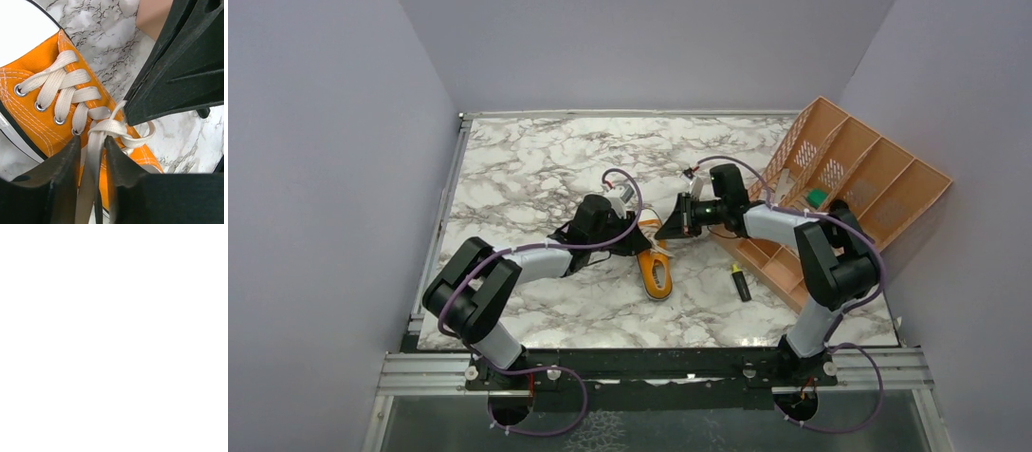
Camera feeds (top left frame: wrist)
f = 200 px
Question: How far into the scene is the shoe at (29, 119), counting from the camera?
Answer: 0.140 m

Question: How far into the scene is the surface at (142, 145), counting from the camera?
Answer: 0.171 m

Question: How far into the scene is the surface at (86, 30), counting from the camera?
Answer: 0.216 m

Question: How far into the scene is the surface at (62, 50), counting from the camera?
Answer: 0.145 m

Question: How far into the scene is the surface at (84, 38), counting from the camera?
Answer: 0.214 m

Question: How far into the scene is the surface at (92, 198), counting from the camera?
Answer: 0.133 m

